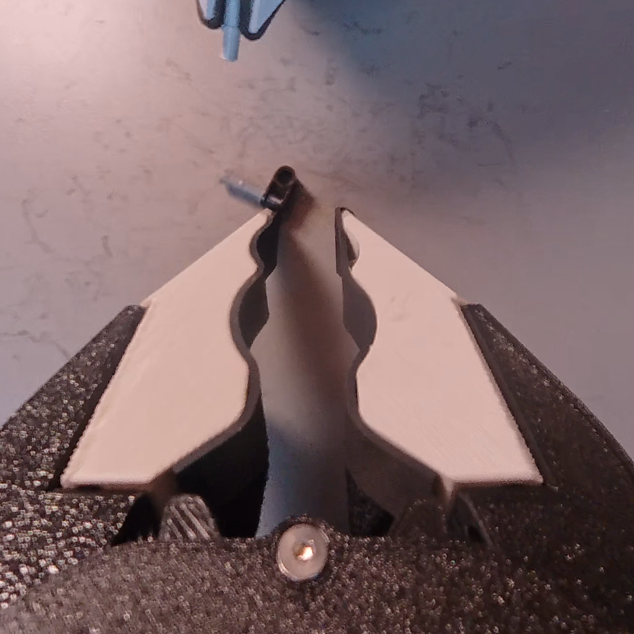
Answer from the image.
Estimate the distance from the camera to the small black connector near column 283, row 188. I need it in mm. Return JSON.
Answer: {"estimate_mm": 148}
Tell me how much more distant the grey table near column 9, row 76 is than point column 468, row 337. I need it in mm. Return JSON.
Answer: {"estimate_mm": 60}
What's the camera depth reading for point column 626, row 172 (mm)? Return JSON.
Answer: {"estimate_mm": 152}
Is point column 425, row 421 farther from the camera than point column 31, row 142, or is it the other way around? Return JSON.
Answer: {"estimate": "point column 31, row 142"}
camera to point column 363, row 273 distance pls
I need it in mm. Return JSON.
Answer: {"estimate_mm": 107}
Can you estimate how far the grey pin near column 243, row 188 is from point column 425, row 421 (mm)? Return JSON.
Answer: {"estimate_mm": 107}
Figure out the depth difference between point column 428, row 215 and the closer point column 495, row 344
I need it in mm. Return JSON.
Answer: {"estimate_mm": 64}
